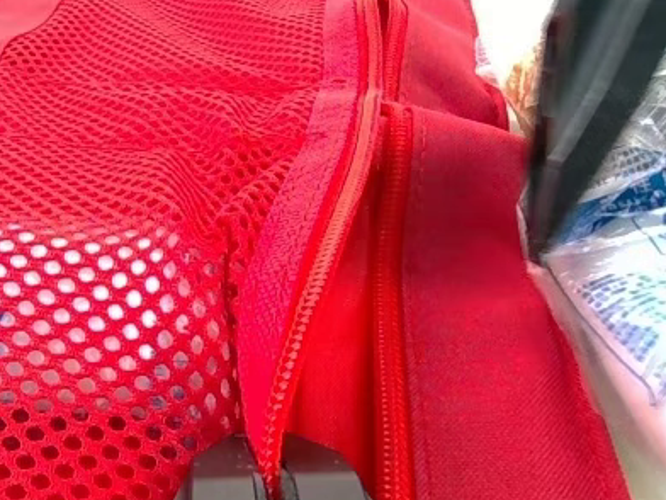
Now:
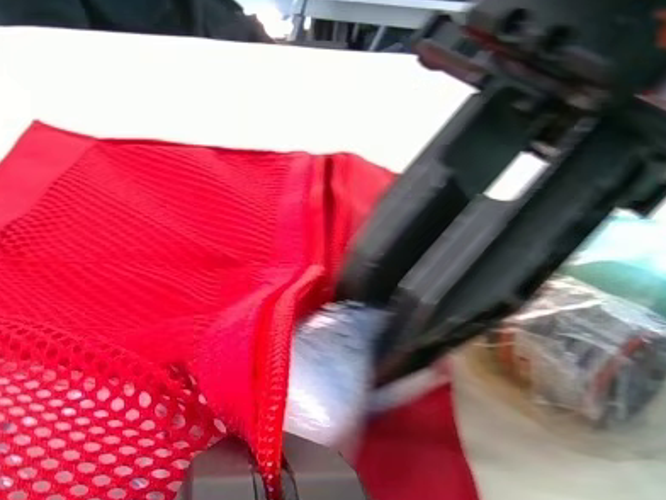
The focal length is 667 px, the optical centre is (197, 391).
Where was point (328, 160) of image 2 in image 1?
out of view
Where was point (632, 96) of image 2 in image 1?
out of view
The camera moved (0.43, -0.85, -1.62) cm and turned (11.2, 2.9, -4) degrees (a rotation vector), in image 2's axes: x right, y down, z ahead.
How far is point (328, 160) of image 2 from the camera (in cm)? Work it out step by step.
Match in image 1: out of view, so can't triangulate
Estimated depth ≈ 26.9 cm
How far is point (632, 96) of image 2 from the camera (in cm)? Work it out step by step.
Match in image 1: out of view, so can't triangulate
Estimated depth ≈ 11.9 cm
